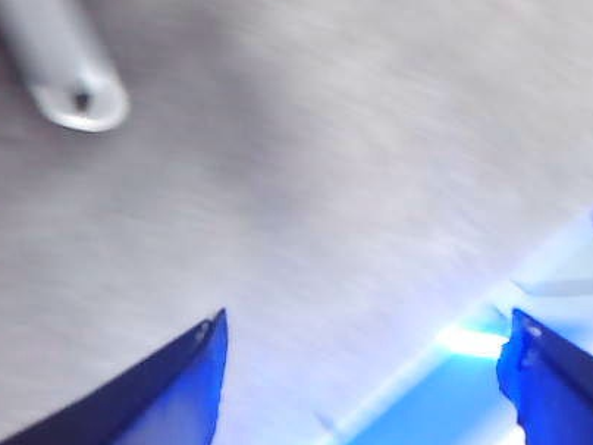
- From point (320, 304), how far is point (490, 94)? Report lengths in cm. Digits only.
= 11.1
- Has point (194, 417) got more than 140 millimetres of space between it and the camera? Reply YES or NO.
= NO
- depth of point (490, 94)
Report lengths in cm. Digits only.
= 26.6
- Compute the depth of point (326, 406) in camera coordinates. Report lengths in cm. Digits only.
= 24.4
